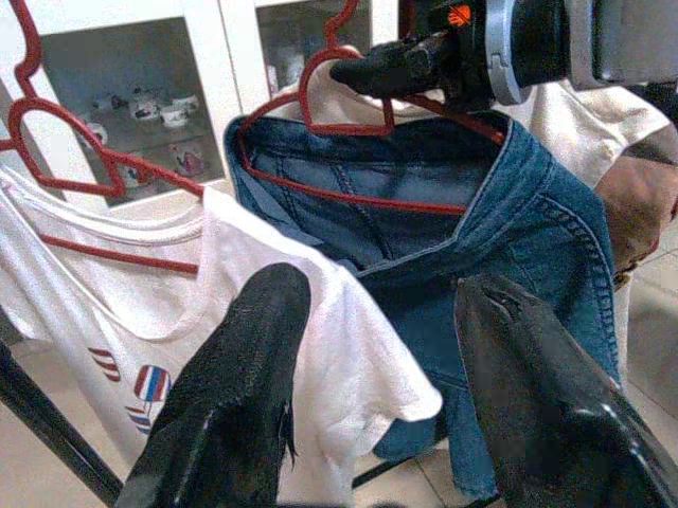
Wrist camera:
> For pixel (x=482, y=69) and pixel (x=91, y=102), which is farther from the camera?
pixel (x=91, y=102)
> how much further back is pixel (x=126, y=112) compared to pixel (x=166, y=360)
19.5 inches
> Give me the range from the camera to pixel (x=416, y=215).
13.4 inches
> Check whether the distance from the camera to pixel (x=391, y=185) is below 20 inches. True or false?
true
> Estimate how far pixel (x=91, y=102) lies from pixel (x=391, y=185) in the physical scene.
29.3 inches
